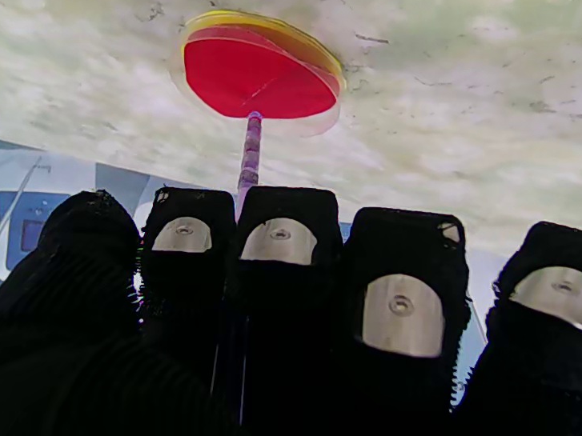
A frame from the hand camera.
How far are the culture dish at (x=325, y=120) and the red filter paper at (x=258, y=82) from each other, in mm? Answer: around 56 mm
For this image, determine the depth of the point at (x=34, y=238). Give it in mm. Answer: around 492 mm
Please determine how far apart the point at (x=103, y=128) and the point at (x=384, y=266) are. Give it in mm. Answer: around 335 mm
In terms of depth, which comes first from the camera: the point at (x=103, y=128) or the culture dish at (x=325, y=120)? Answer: the culture dish at (x=325, y=120)
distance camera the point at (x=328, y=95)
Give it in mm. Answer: around 209 mm
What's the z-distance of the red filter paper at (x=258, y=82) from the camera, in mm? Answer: around 209 mm
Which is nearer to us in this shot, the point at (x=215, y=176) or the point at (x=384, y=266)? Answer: the point at (x=384, y=266)
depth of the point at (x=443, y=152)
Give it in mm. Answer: around 257 mm
